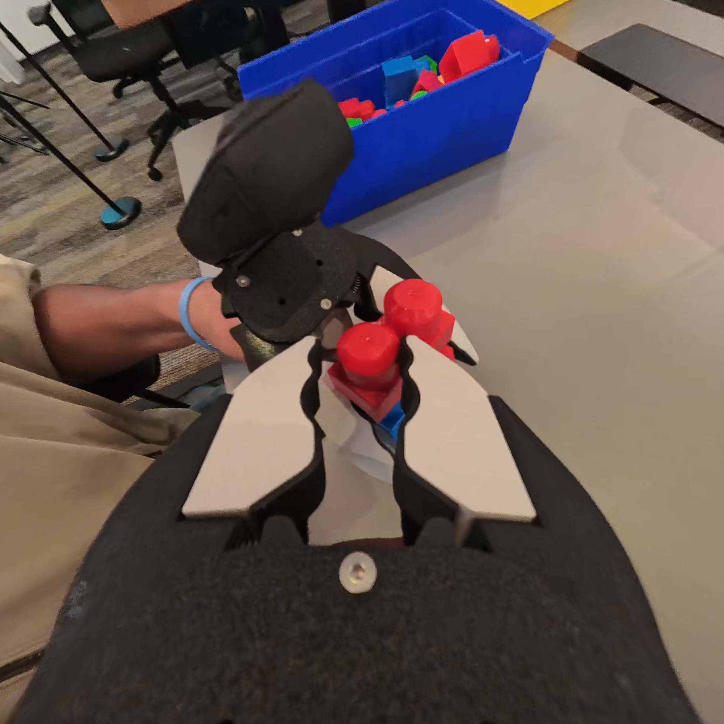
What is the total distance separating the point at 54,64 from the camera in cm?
310.5

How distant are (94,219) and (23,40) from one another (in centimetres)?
317.2

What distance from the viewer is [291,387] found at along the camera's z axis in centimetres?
9.6

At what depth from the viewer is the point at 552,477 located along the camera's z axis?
6.9 centimetres

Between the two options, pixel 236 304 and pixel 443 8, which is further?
pixel 443 8

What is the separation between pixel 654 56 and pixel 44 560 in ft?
2.657

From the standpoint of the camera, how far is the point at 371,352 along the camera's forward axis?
0.126 metres

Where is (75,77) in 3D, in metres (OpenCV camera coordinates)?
(-2.715, -2.694, 2.876)

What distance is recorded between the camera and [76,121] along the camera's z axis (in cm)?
245.7

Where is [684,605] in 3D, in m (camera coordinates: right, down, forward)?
(0.199, 0.150, 0.187)

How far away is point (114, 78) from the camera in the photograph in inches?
55.86

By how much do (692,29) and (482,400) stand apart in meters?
0.682

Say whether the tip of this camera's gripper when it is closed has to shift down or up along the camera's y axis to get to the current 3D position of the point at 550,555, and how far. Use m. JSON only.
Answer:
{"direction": "down", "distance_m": 0.045}

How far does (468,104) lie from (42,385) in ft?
1.585

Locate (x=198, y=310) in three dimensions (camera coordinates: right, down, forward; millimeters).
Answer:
(-120, -38, 224)

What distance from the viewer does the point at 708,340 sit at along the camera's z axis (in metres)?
0.246

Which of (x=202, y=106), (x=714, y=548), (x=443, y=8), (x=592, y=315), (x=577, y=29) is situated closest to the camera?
(x=714, y=548)

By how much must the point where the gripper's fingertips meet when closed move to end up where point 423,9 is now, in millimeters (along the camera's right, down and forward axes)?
(78, -435, 240)

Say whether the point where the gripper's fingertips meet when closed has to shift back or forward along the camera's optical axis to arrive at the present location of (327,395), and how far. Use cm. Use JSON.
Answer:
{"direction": "forward", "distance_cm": 2.0}

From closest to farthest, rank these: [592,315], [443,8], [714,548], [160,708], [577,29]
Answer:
[160,708]
[714,548]
[592,315]
[443,8]
[577,29]

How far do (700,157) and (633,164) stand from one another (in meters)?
0.061

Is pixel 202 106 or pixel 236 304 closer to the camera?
pixel 236 304

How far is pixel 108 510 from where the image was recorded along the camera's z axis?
0.232 m

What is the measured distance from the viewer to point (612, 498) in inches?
8.50

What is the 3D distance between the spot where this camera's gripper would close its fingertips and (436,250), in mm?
237

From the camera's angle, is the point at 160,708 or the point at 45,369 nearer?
the point at 160,708

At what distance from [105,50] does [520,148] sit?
212.2cm
